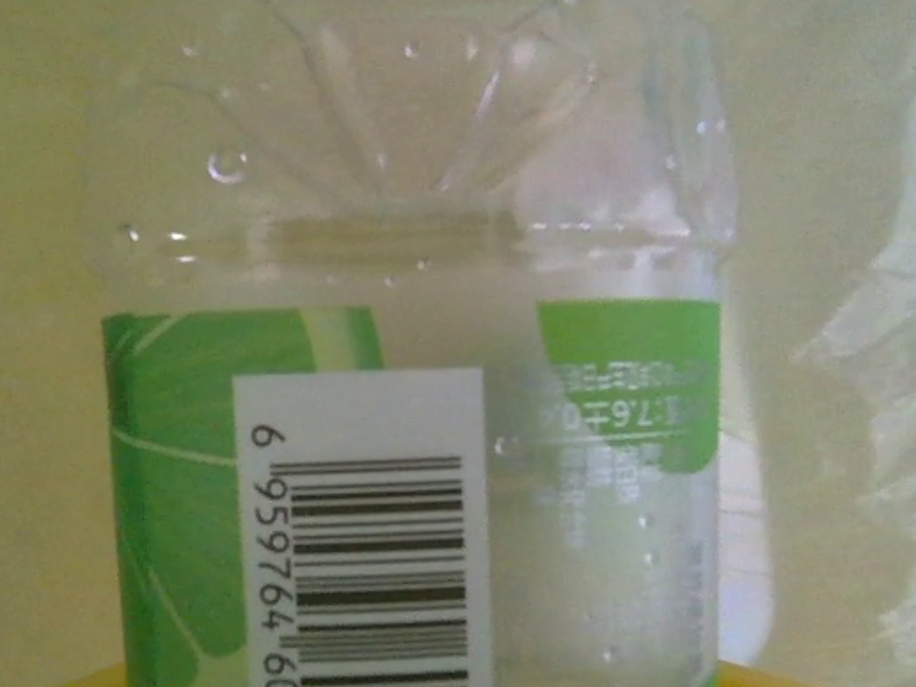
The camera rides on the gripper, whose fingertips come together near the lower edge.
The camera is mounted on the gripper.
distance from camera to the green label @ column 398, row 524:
56 mm
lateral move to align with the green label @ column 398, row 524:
3 mm to the left
